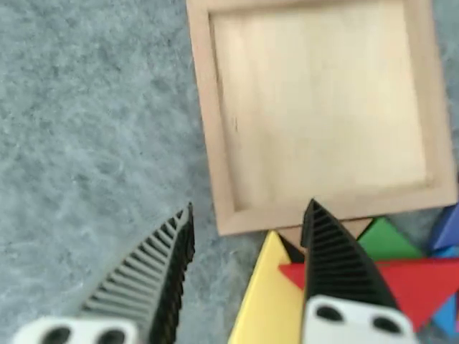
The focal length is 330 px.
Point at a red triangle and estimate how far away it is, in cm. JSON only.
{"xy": [421, 284], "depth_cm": 13.9}
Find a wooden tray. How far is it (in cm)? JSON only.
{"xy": [323, 92], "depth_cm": 14.2}
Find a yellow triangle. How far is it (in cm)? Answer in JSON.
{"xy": [270, 314], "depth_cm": 15.2}
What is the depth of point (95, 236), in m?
0.152
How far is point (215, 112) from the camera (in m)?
0.141
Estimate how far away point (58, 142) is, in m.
0.151
